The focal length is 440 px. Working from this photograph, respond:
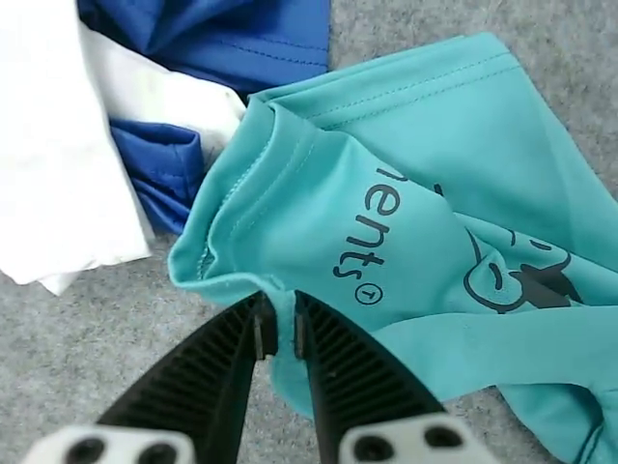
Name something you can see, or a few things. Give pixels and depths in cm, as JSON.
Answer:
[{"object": "dark line drawing", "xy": [512, 280], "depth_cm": 17.2}, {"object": "teal shirt", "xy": [406, 127], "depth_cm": 16.8}]

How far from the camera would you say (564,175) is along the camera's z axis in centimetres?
17.1

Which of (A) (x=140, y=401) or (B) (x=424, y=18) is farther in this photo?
(B) (x=424, y=18)

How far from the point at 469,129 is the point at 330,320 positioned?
3.91 inches

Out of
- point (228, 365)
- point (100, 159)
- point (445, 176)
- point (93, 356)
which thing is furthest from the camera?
point (93, 356)

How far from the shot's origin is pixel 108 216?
0.462ft

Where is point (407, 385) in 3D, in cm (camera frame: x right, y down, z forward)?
(2.2, 3.2, 9.0)

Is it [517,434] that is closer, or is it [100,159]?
[100,159]

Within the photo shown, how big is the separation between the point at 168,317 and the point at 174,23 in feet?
0.390

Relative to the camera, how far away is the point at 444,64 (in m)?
0.165

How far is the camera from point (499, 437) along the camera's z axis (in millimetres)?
208

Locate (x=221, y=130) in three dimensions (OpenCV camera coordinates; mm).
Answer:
(-25, -32, 143)

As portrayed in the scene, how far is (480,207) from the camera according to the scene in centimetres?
17.4

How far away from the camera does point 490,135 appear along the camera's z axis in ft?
0.552

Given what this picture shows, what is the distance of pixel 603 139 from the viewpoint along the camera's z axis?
0.608 ft

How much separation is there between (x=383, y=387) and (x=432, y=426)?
15 mm

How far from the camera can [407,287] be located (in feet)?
0.553
